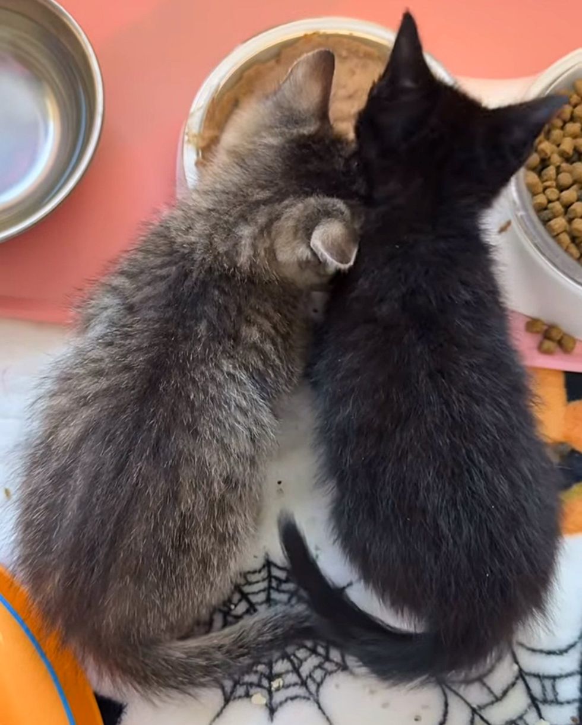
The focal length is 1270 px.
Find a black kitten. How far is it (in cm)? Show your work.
Position in the image: (429, 389)
Opposite edges: (408, 13), (434, 673)
Apparent size = sqrt((434 - 408)^2 + (673 - 13)^2) = 661 px
Actual size: about 25.8 cm
Distance = focal length * actual size / apparent size = 1270 * 25.8 / 661 = 49.6 cm
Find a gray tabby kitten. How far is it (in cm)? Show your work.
Position in the image: (187, 403)
Opposite edges: (100, 668), (300, 59)
Apparent size = sqrt((300 - 100)^2 + (668 - 59)^2) = 641 px
Actual size: about 25.2 cm
Distance = focal length * actual size / apparent size = 1270 * 25.2 / 641 = 49.9 cm
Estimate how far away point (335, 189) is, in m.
0.504
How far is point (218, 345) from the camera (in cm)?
49.8
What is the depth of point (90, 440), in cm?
48.5
